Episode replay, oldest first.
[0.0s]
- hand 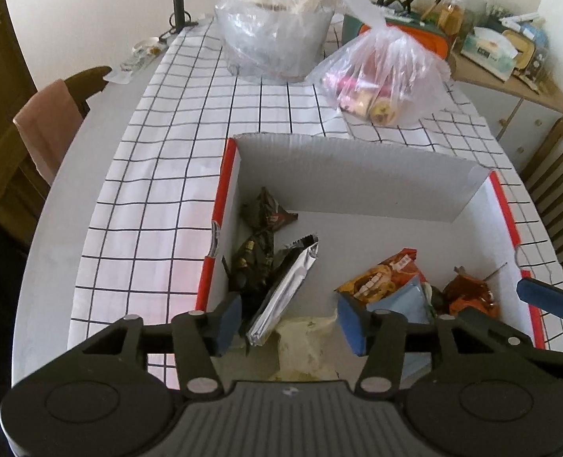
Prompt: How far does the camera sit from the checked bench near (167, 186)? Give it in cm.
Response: 34.6 cm

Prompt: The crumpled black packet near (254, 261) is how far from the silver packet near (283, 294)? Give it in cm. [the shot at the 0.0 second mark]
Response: 3.9 cm

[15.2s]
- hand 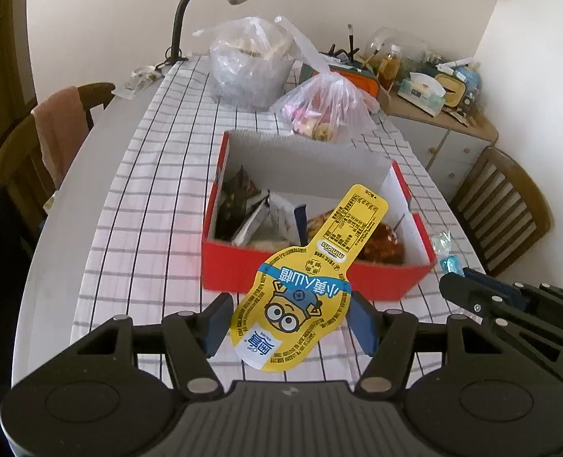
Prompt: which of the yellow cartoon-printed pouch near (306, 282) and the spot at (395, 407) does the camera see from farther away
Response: The yellow cartoon-printed pouch near (306, 282)

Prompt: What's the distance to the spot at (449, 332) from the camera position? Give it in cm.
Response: 7.8 cm

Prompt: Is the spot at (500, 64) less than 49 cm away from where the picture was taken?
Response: No

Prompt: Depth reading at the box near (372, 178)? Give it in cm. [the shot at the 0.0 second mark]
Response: 28.4 cm

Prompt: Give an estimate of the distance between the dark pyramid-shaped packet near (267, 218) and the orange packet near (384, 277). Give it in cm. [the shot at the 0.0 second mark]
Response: 12.4 cm

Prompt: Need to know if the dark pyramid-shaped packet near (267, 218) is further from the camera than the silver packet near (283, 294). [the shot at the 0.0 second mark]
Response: Yes

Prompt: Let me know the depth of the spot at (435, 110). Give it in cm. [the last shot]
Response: 85.5 cm

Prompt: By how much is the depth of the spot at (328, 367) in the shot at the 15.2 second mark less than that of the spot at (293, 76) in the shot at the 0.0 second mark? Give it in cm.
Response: 15.2 cm

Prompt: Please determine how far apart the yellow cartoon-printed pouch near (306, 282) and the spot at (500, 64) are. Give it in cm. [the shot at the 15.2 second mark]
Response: 133.8 cm

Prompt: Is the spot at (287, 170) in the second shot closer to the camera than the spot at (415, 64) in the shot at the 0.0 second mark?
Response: No

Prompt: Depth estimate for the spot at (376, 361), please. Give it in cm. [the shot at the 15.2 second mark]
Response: 6.8 cm

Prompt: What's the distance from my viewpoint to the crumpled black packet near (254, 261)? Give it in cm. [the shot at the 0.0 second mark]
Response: 25.4 cm

